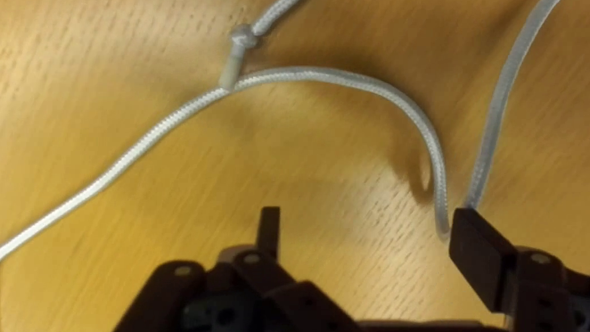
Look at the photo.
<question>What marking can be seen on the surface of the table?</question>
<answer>The table has a wood grain pattern of fine, short streaks.</answer>
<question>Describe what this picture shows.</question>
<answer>A grey cord with a knot near one end lies on a light wooden table, with dark gripper fingers at the bottom of the view.</answer>
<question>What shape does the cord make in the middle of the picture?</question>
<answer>A curved arch</answer>
<question>distance from camera to the small knot at pixel (244,36)? Reply in plain English.</question>
<answer>About 7.6 inches.</answer>
<question>Tell me the distance between the small knot at pixel (244,36) and the spot at pixel (260,255). Reply in plain English.</question>
<answer>About 4.4 inches apart.</answer>
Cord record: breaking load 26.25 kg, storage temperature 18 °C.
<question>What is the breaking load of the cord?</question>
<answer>The cord's breaking load is 26.25 kg.</answer>
